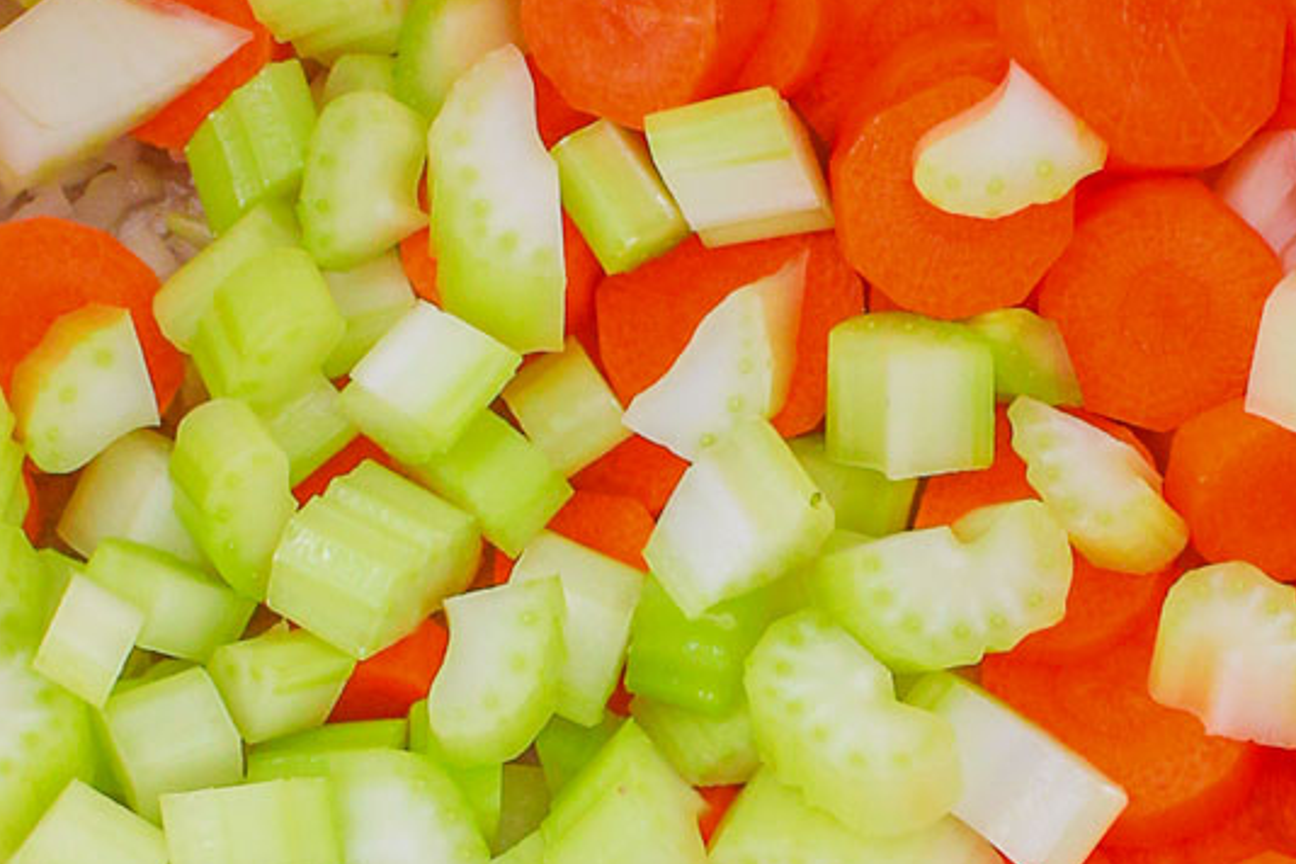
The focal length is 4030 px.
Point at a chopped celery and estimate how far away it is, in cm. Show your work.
Pixel: (498, 207)
Opposite edges: (476, 59), (525, 355)
Apparent size = sqrt((525 - 476)^2 + (355 - 59)^2) = 300 px
True size: about 2.5 cm
Depth = focal length * true size / apparent size = 4030 * 2.5 / 300 = 33.6 cm
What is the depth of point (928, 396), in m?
0.332
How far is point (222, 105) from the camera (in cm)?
34.6
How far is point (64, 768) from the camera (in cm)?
33.0
